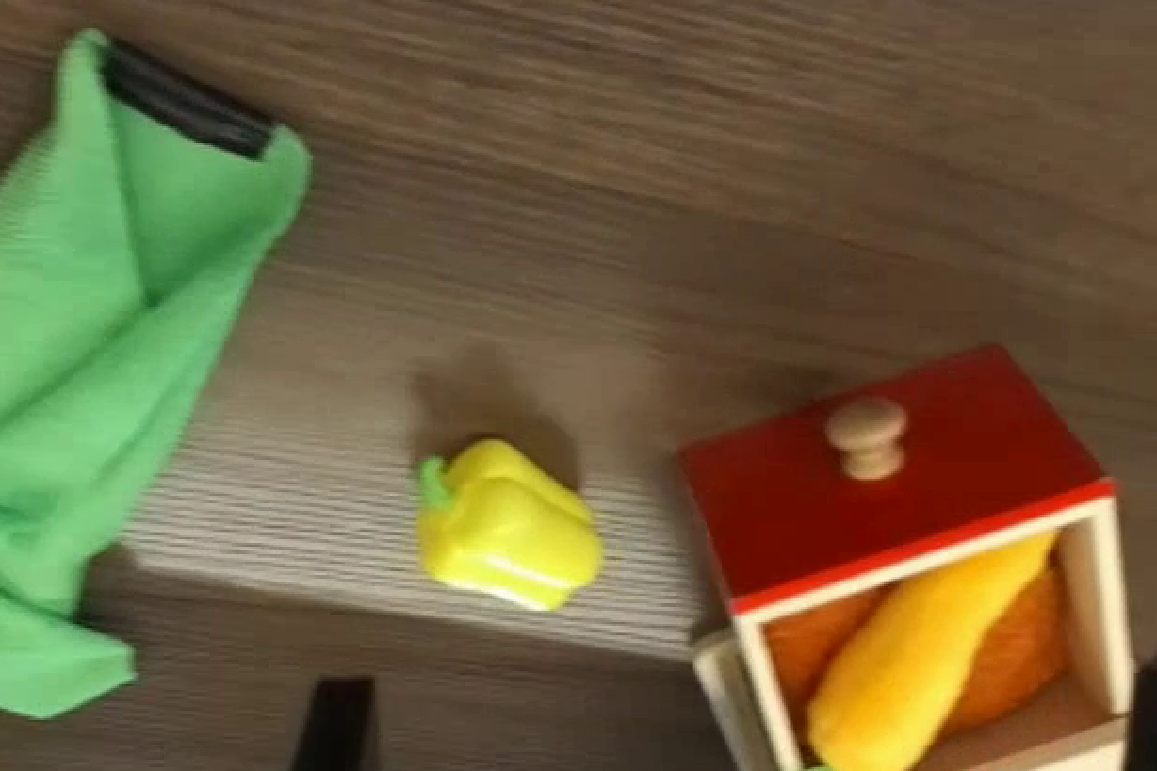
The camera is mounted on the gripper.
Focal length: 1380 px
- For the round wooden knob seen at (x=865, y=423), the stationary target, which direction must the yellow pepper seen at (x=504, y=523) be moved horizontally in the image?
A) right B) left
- A)
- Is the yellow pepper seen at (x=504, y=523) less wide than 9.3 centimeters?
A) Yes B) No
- A)
